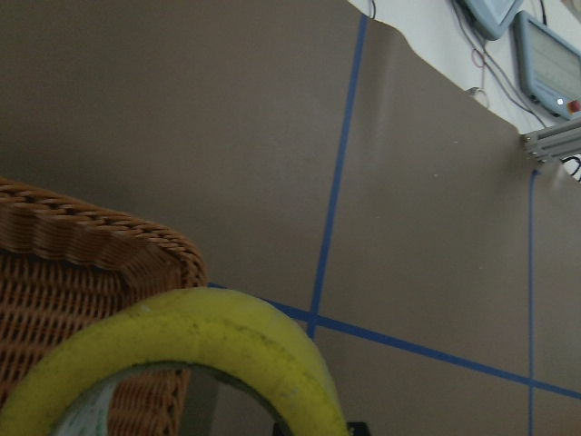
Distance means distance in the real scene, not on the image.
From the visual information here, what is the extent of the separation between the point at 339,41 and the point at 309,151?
6.79 inches

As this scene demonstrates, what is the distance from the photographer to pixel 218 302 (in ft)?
0.421

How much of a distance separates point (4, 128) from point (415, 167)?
48.7 cm

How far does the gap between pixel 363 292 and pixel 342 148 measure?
17.7 centimetres

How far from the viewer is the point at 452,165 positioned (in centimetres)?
66.0

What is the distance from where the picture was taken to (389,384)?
0.501m

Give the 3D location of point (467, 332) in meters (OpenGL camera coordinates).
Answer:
(0.255, -0.164, -0.609)

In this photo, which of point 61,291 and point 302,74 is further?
point 302,74

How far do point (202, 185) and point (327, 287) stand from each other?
178 mm

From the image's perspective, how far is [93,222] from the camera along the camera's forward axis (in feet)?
0.891

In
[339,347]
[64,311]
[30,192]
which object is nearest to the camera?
[30,192]

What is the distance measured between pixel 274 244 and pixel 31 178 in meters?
0.223

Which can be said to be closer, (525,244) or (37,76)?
(37,76)

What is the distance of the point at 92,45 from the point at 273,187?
0.691 ft

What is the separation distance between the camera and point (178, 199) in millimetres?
385

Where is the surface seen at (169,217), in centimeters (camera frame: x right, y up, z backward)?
(-10.8, 0.2, -37.6)

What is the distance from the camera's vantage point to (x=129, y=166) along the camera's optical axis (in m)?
0.363

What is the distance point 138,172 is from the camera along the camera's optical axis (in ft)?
1.204

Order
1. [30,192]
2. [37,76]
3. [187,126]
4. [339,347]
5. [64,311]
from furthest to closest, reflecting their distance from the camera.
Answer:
[339,347]
[187,126]
[37,76]
[64,311]
[30,192]

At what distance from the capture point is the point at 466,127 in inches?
27.47

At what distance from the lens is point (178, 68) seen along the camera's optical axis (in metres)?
0.408

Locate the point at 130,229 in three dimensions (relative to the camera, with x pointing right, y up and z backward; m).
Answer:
(-0.109, -0.007, -0.287)

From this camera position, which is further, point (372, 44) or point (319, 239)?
point (372, 44)
